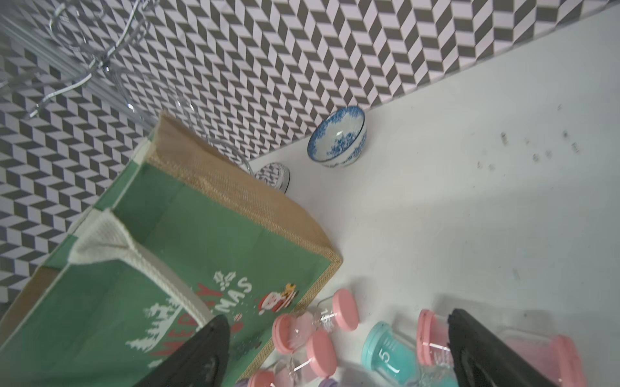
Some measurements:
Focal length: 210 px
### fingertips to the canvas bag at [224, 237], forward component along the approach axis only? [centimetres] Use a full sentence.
The fingertips would draw even with the canvas bag at [224, 237] after a forward move of 11.3 centimetres.

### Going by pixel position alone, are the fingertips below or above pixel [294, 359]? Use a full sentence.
The fingertips appear above pixel [294, 359] in the image.

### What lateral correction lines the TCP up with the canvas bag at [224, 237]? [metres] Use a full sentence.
The off-center distance of the canvas bag at [224, 237] from the gripper centerline is 0.101 metres left.

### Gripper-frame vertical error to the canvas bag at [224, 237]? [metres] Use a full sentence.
The up/down offset of the canvas bag at [224, 237] from the tool axis, in gripper coordinates, is 0.037 metres down.

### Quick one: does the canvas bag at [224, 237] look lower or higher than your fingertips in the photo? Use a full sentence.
In the photo, the canvas bag at [224, 237] appears higher than the fingertips.

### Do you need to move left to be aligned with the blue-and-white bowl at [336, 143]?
Nope

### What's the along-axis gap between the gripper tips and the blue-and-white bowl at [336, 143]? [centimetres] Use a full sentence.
The along-axis distance from the fingertips to the blue-and-white bowl at [336, 143] works out to 39.7 centimetres.

